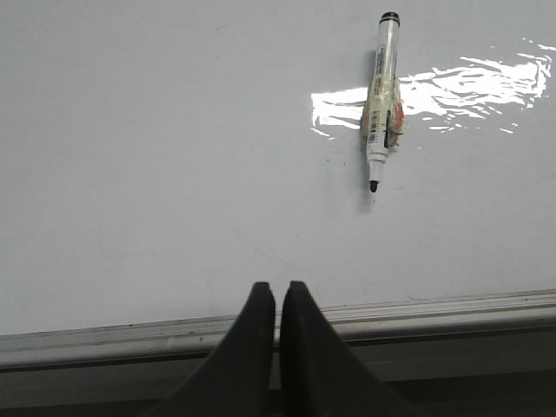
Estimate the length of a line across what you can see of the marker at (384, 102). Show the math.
Actual span ≈ 1.9 cm
Endpoints: (367, 101), (394, 103)
Span in the image = sqrt((394 - 367)^2 + (103 - 101)^2) = 27 px
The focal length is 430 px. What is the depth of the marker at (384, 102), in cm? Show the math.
Distance = focal length * actual span / span in the image = 430 * 1.9 / 27 = 30.3 cm
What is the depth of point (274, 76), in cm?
34.1
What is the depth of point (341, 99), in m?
0.330
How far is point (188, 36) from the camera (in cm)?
35.8
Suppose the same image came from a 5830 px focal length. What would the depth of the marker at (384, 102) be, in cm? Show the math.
Distance = focal length * actual span / span in the image = 5830 * 1.9 / 27 = 410.3 cm
